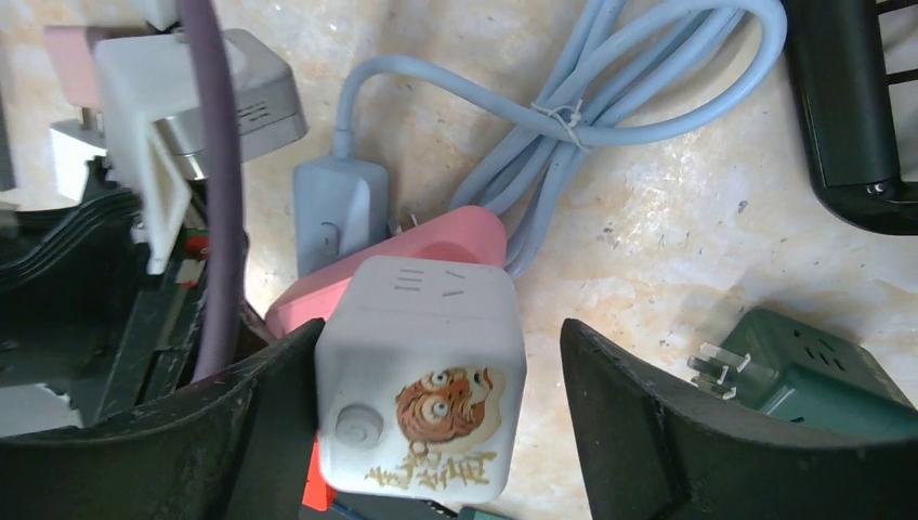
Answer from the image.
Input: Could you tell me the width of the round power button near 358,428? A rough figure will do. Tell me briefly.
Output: Around 11 mm, I'd say.
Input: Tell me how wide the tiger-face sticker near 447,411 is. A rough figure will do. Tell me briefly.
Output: roughly 25 mm
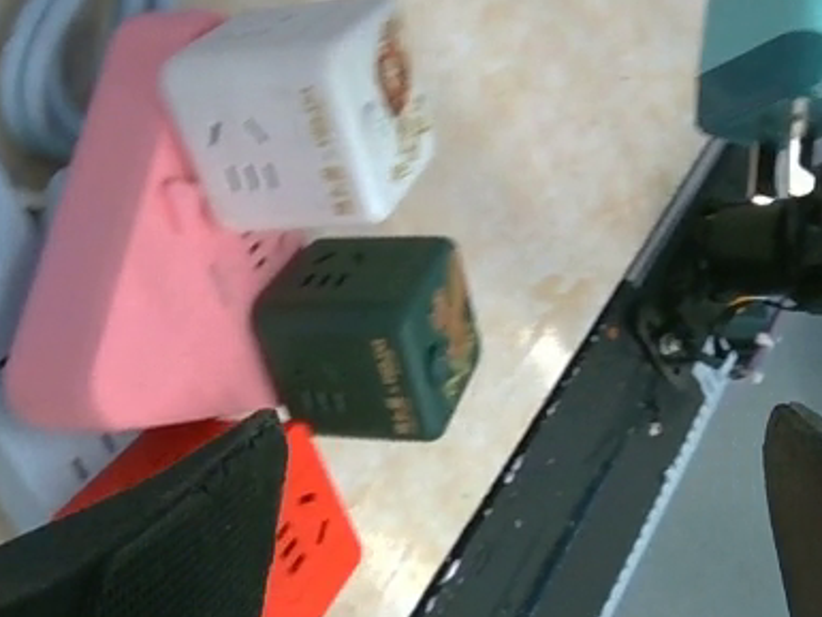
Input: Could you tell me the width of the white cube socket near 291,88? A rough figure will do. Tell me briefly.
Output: Around 73 mm, I'd say.
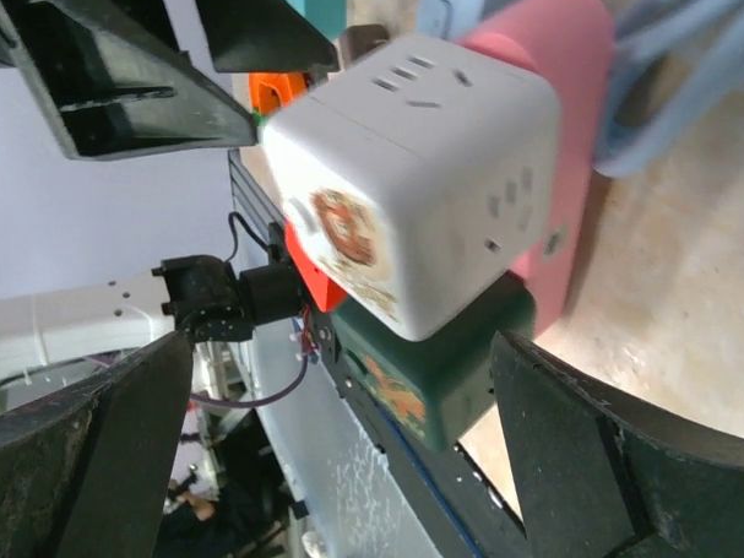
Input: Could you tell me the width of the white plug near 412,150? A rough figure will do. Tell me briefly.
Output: Around 78 mm, I'd say.
